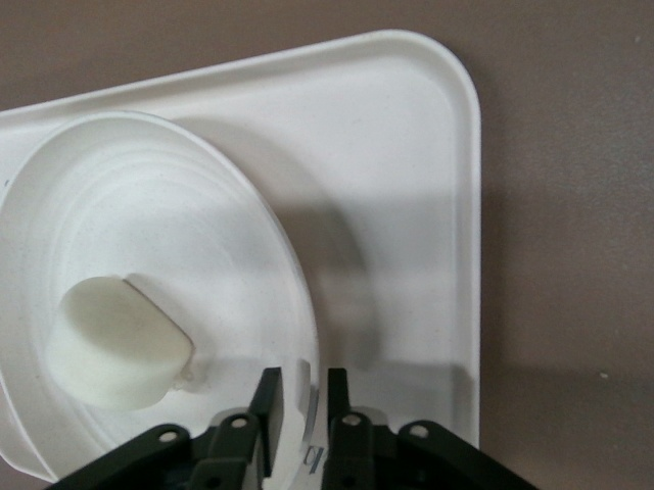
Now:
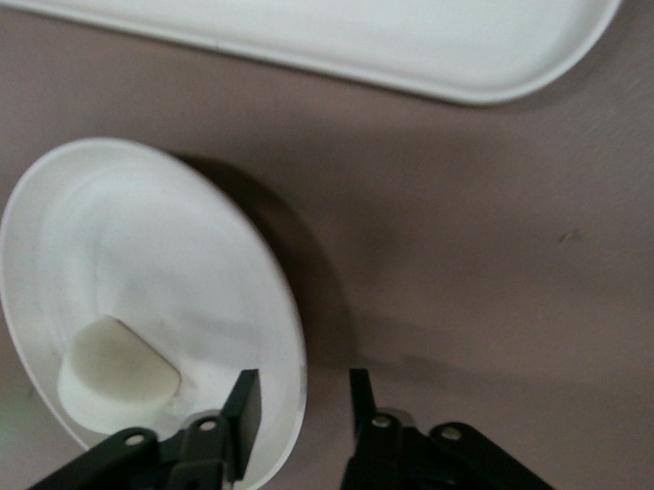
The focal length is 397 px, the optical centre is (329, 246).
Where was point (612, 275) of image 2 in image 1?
out of view
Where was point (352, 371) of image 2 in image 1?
on the gripper
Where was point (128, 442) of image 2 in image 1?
on the gripper
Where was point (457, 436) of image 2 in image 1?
on the gripper
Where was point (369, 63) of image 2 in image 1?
out of view
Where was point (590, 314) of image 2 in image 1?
out of view
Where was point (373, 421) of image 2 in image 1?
on the gripper
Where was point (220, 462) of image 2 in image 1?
on the gripper
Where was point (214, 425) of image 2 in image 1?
on the gripper
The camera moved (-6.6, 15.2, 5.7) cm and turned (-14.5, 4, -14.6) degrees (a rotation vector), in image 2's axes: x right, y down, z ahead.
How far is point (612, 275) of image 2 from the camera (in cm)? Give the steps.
Same point in image 1: out of view, so can't triangulate
Depth ≈ 14.1 cm
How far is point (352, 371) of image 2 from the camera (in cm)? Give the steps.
Same point in image 1: it moves with the camera, so can't triangulate
Depth ≈ 15.6 cm
